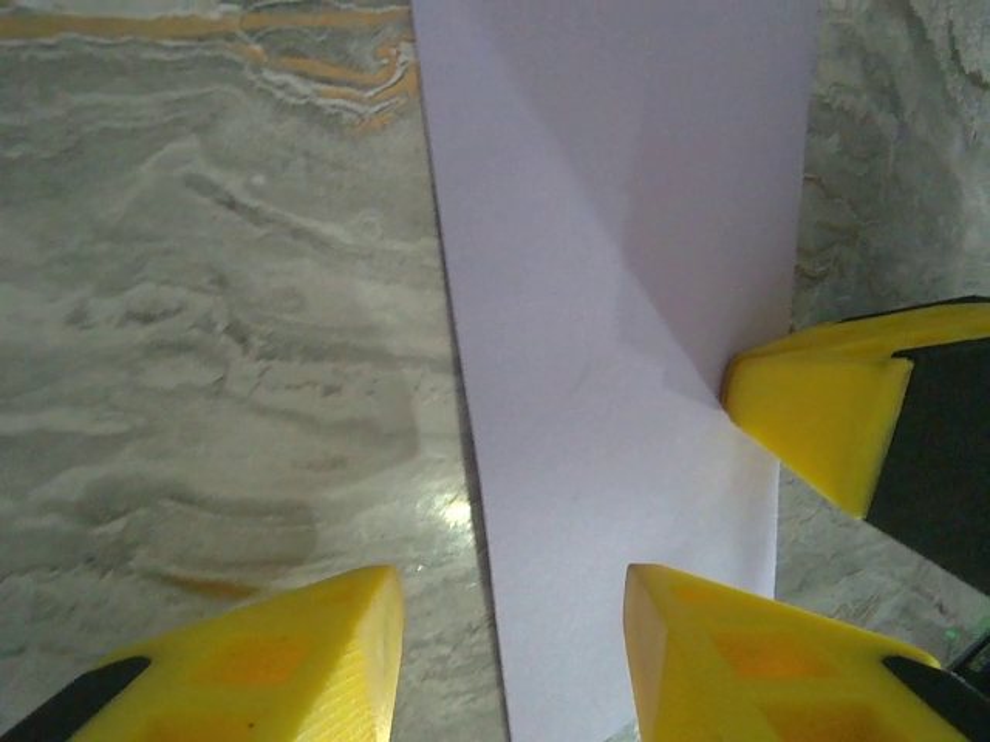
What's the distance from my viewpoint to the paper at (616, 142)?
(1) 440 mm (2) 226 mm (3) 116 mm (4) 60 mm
3
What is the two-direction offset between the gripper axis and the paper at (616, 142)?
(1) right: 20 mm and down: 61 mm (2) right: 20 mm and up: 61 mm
2
